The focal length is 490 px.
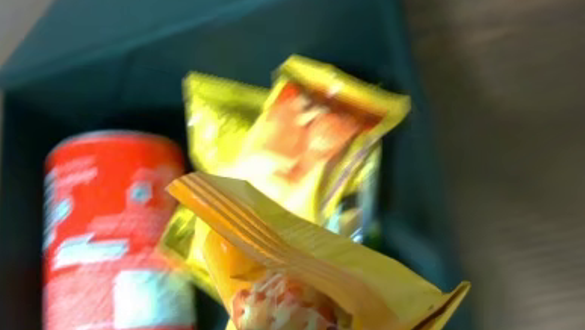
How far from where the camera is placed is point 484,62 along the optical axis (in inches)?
9.92

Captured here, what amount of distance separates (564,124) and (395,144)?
8.0 centimetres

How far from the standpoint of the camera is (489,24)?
257 millimetres

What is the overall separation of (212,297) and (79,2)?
0.161m

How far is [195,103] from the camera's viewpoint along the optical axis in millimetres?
244

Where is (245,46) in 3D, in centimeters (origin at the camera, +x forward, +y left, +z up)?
(23.4, 2.2, 5.5)

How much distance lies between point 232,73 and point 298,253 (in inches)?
6.94

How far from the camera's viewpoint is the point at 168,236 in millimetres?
225

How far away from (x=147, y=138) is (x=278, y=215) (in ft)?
0.513

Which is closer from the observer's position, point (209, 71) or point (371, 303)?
point (371, 303)

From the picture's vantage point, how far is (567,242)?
0.214m

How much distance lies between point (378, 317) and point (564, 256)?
0.575ft

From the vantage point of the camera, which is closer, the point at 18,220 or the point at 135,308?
the point at 135,308

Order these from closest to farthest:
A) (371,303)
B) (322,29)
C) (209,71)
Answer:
(371,303)
(322,29)
(209,71)

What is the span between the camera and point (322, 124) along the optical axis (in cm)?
21.2

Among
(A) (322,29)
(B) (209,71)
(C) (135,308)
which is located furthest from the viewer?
(B) (209,71)

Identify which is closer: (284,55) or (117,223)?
(117,223)

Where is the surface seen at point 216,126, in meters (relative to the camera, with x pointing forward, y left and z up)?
(0.243, 0.037, 0.019)

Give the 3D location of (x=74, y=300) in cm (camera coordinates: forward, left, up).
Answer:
(20.7, 9.2, -5.7)

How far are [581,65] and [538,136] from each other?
0.135 feet

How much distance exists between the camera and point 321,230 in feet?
0.330

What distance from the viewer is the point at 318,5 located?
0.211m

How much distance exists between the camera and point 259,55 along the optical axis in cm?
24.1
